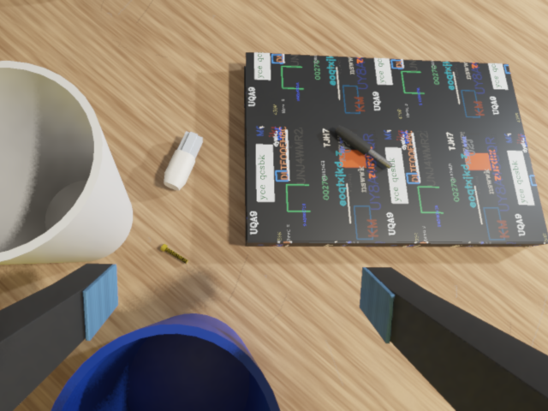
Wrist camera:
<question>Is it the plug at (182, 161) or point (255, 10) that's farther from the camera?</question>
<answer>Measured from the camera, the farther of the plug at (182, 161) and point (255, 10) is point (255, 10).</answer>
<question>Which is the closer of the two, the cup at (1, 170) or the bolt at (173, 253)?</question>
<answer>Between the cup at (1, 170) and the bolt at (173, 253), the one closer to the camera is the cup.</answer>
<question>how far away is the book at (406, 122) from the camera in this shot</question>
<answer>The camera is separated from the book at (406, 122) by 250 mm.</answer>
<question>depth of point (348, 225)</question>
<answer>The depth of point (348, 225) is 223 mm.</answer>
<question>What distance is point (402, 80) from the camera at?</question>
<answer>Judging by eye, point (402, 80) is 258 mm from the camera.</answer>
<question>what depth is point (217, 180) at</question>
<answer>The photo places point (217, 180) at a depth of 235 mm.</answer>
<question>does point (255, 340) exceed 100 mm in distance from the camera
(yes/no)</question>
<answer>Yes.</answer>
